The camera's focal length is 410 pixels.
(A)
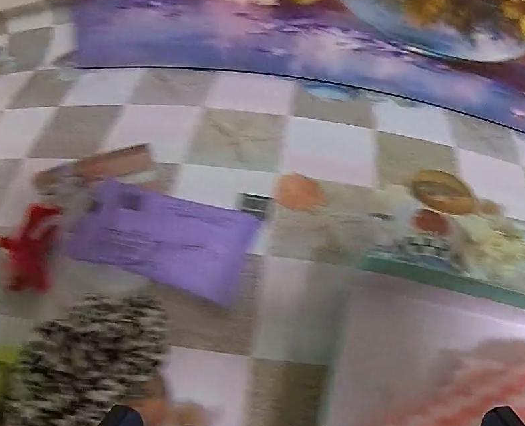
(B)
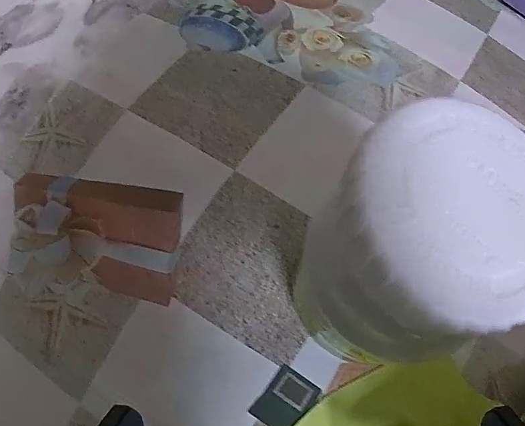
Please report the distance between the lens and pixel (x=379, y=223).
69 mm
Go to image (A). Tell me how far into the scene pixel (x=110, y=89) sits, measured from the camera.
334 mm
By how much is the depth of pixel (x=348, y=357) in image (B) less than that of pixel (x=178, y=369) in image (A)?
43 mm
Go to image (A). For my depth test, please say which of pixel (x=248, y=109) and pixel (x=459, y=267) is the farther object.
pixel (x=248, y=109)
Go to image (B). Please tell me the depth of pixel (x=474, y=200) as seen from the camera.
71 mm
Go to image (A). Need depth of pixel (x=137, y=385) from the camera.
193 mm
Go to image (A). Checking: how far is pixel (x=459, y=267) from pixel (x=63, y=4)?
445 mm
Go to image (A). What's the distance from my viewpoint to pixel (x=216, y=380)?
196 mm
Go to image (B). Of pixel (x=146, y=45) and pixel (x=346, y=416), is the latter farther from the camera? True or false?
false
